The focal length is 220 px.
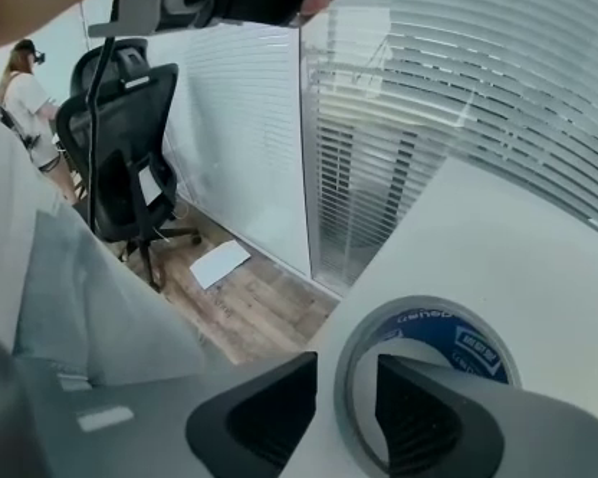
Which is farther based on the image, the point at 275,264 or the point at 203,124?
the point at 275,264

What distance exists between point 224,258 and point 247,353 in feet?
1.83

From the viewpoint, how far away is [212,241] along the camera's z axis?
1.36 m

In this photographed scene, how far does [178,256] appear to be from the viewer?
51.98 inches

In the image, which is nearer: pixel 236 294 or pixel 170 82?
pixel 170 82

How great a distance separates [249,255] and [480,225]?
3.805ft

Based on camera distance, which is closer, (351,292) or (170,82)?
(351,292)

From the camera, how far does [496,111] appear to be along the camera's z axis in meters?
0.24

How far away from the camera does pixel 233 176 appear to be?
0.98m

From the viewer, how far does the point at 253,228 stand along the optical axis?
1.13 meters

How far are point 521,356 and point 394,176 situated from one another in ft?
1.45

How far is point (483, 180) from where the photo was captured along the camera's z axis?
260 millimetres

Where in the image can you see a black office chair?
(122,144)

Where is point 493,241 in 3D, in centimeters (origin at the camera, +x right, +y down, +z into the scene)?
(21.7, 0.0, 18.3)

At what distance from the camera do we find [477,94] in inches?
9.69

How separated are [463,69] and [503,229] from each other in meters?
0.28

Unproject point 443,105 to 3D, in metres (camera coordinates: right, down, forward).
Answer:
(0.248, -0.248, 0.302)

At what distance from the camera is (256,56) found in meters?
0.54
